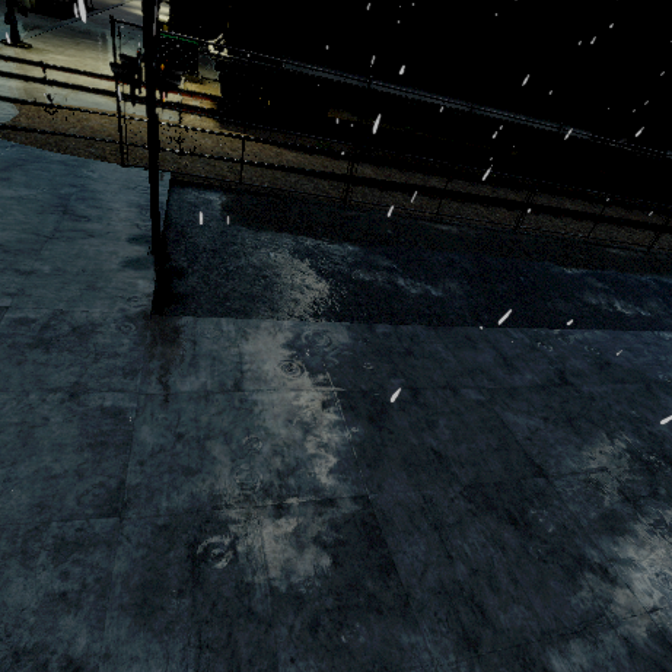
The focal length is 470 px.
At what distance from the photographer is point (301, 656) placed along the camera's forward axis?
8.06ft

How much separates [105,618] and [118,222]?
553 centimetres

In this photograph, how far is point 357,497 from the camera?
347 centimetres

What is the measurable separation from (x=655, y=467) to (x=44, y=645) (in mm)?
5221

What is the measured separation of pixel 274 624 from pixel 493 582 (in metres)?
1.54

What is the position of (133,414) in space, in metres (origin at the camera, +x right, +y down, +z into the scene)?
(-1.63, 0.65, 3.77)

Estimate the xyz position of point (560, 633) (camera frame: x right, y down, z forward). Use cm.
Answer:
(148, 196, 284)

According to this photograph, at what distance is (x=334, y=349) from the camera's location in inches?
202

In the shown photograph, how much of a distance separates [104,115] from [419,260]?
7.69 metres

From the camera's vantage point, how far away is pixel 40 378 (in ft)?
12.9

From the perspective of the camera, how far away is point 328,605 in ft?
8.95

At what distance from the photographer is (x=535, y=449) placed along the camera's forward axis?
4.36 meters

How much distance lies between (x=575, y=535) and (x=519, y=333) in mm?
3316

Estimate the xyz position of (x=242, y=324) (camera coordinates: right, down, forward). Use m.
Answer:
(-1.01, -0.10, 5.18)

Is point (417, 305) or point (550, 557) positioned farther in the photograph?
point (417, 305)

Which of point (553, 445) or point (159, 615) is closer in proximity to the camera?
point (159, 615)

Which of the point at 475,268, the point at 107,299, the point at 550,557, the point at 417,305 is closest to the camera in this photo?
the point at 550,557

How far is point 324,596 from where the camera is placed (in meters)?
2.77

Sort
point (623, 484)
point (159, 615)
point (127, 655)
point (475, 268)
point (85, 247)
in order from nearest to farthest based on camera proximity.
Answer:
point (127, 655) < point (159, 615) < point (623, 484) < point (85, 247) < point (475, 268)

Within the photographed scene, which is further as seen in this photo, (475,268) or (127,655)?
(475,268)

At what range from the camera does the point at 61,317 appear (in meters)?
4.67

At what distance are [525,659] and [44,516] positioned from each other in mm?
3139

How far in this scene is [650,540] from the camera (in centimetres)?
366
